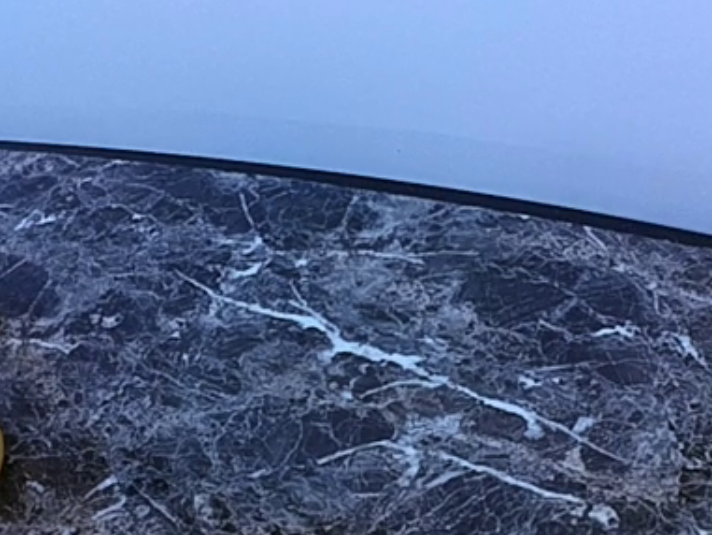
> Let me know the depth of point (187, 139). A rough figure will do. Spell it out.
fifty-seven centimetres
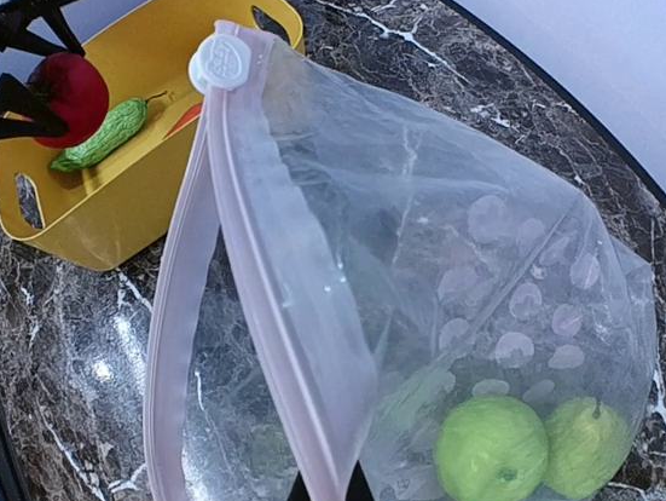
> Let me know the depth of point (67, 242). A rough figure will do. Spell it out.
twenty-eight centimetres
